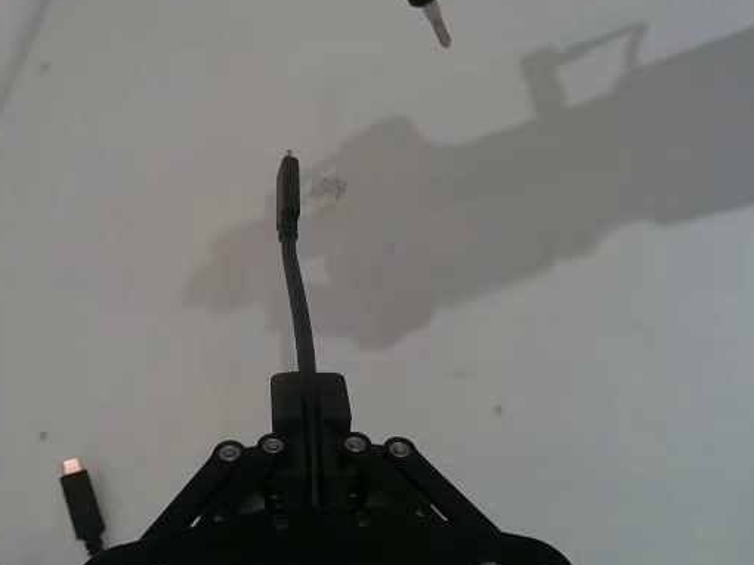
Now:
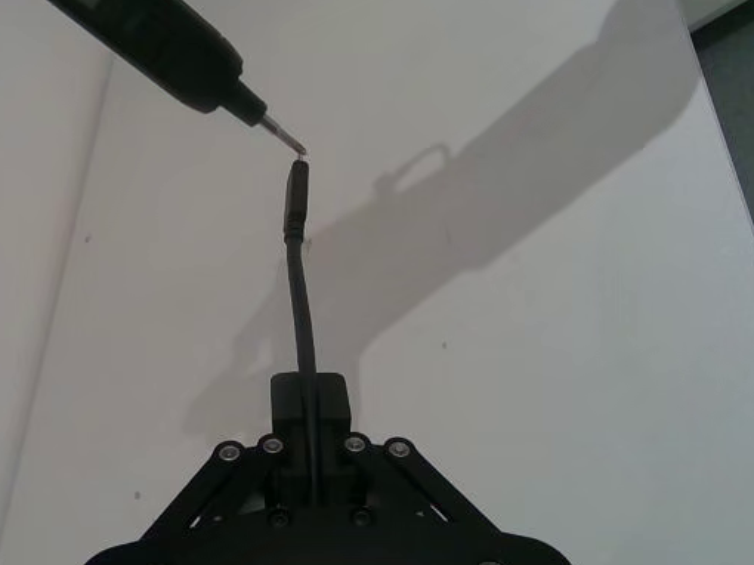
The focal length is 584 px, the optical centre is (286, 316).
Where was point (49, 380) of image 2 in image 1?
out of view
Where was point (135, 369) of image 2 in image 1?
[74, 242]
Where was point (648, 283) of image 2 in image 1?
out of view
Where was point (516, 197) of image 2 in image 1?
[661, 213]
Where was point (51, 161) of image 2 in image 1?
out of view
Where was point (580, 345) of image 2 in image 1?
[693, 462]
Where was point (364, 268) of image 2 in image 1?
[415, 230]
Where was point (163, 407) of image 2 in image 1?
[99, 309]
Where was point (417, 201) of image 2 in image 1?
[515, 163]
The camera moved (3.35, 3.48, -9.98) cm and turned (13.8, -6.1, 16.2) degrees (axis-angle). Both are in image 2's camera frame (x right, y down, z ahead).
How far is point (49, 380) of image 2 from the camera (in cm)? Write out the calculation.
Match in image 1: out of view, so can't triangulate
Estimated depth ≈ 56.8 cm
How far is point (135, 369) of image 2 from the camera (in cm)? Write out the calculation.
Match in image 1: (74, 242)
Lens distortion: small
With the camera's turn undone = (74, 242) rotated by (-13.8, 6.1, -16.2) degrees = (148, 434)
Shift in y = 434 − 369 = 65 px
Pixels from centre = 434 − 316 = 118 px
Depth = (focal length × move down − pixels from centre × move ahead) / shift = (584 × 3.48 − 118 × (-9.98)) / 65 = (2032.32 − (-1177.64)) / 65 = 3209.96 / 65 = 49.4 cm
